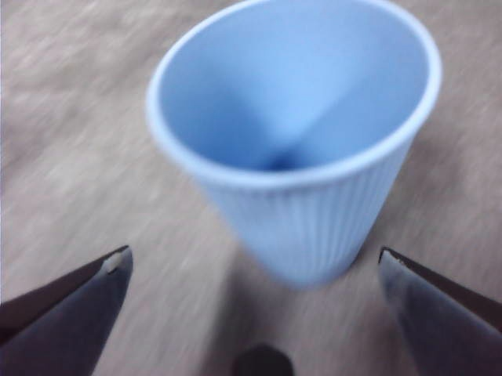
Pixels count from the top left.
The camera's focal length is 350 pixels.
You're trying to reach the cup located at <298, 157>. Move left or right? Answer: right
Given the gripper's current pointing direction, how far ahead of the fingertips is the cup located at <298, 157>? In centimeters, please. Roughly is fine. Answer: 5
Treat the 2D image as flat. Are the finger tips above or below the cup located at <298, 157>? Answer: below
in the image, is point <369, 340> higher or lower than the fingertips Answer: lower
